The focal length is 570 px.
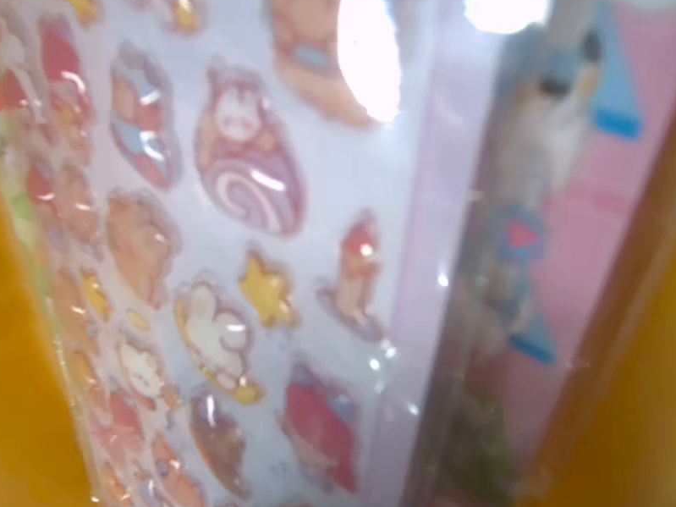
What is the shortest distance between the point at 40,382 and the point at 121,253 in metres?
0.093

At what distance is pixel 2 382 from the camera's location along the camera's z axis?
159mm

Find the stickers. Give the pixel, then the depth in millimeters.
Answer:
(234,168), 72 millimeters

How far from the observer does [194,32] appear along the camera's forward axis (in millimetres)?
68

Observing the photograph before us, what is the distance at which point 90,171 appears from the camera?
0.309 ft

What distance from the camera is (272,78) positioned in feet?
0.209

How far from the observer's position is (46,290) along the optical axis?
13.2 centimetres

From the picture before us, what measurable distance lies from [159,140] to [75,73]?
19mm

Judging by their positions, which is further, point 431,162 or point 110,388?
point 110,388

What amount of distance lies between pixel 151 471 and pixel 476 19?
4.53 inches

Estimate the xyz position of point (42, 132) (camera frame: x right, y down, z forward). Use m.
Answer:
(-0.055, -0.021, 0.102)

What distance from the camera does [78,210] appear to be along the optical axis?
0.341 ft

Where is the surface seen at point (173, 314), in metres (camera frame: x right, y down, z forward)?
(-0.029, 0.010, 0.096)

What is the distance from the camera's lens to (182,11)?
0.067 meters

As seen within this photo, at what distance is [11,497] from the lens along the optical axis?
0.525 ft

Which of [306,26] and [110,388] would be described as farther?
[110,388]

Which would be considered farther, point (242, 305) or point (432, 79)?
point (242, 305)
